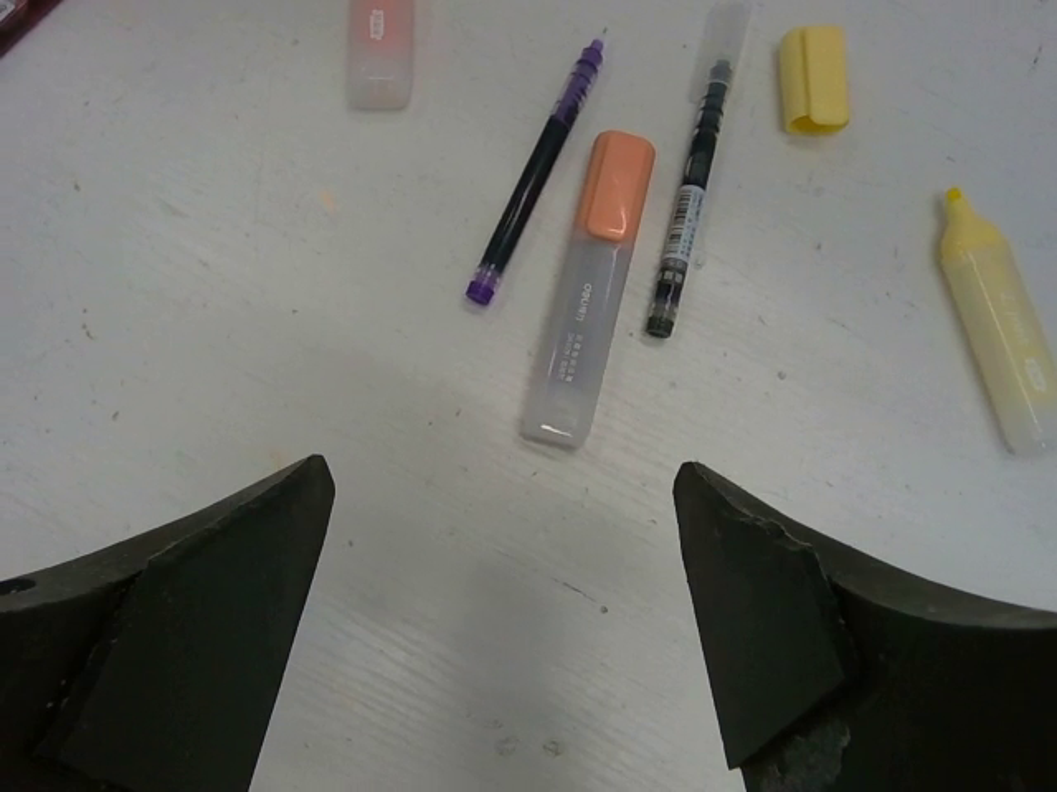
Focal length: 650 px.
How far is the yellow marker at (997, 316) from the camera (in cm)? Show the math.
Actual span ≈ 10.1 cm
Edges: (951, 190), (1046, 448)
Apparent span = √((1046 - 951)² + (448 - 190)²) = 275 px
Depth = focal length · actual span / apparent span = 650 · 10.1 / 275 = 23.9 cm
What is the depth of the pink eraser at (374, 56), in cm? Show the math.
Actual span ≈ 2.5 cm
Edges: (347, 56), (413, 56)
Apparent span = 413 - 347 = 66 px
Depth = focal length · actual span / apparent span = 650 · 2.5 / 66 = 24.6 cm
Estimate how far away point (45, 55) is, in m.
0.25
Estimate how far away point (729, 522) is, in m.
0.11
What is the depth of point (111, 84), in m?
0.25
